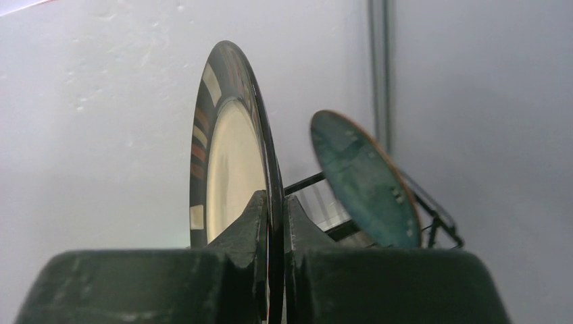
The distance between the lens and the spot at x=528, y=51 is 279 millimetres.
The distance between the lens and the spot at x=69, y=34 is 354 millimetres.
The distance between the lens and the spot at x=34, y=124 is 397 millimetres.
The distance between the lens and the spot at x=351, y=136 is 331 millimetres.
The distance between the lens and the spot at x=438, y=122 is 445 millimetres.
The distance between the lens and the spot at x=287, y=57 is 454 millimetres.
